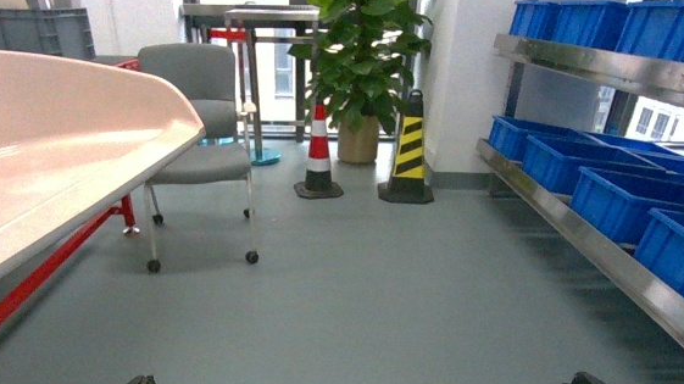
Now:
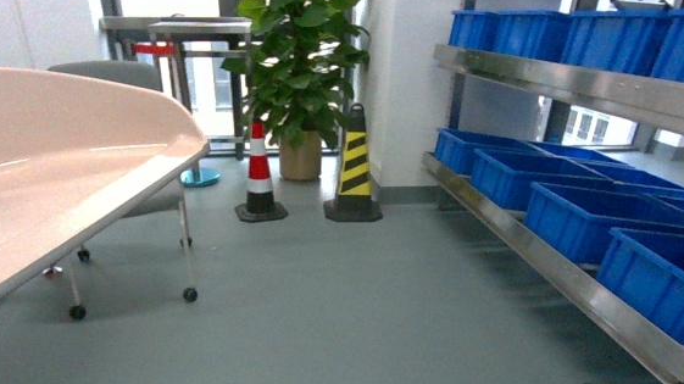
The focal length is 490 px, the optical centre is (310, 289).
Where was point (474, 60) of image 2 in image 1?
[534, 49]
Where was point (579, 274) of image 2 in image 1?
[618, 253]
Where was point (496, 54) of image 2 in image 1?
[555, 43]
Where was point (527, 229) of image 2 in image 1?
[572, 212]
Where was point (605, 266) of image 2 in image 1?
[642, 244]
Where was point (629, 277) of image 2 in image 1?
[664, 254]
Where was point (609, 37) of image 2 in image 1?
[662, 26]
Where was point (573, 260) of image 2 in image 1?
[613, 239]
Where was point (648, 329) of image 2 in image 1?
[677, 301]
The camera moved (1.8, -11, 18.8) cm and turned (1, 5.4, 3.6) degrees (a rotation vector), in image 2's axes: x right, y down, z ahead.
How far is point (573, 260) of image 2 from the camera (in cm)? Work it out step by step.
Match in image 1: (613, 239)
Lens distortion: small
With the camera's turn undone = (613, 239) rotated by (-1, -5.4, -3.6) degrees = (549, 233)
Parallax in y = 233 - 260 = -27 px
Pixels from centre = 233 - 289 = -56 px
Depth = (focal length * move down - pixels from centre * move ahead) / parallax = (490 * (-11) - (-56) * 18.8) / (-27) = (-5390 - (-1052.8)) / (-27) = -4337.2 / (-27) = 160.6 cm
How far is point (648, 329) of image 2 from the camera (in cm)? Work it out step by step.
Match in image 1: (677, 301)
Lens distortion: small
With the camera's turn undone = (677, 301) rotated by (-1, -5.4, -3.6) degrees = (610, 288)
Parallax in y = 288 - 329 = -41 px
Pixels from centre = 288 - 289 = -1 px
Depth = (focal length * move down - pixels from centre * move ahead) / parallax = (490 * (-11) - (-1) * 18.8) / (-41) = (-5390 - (-18.8)) / (-41) = -5371.2 / (-41) = 131.0 cm
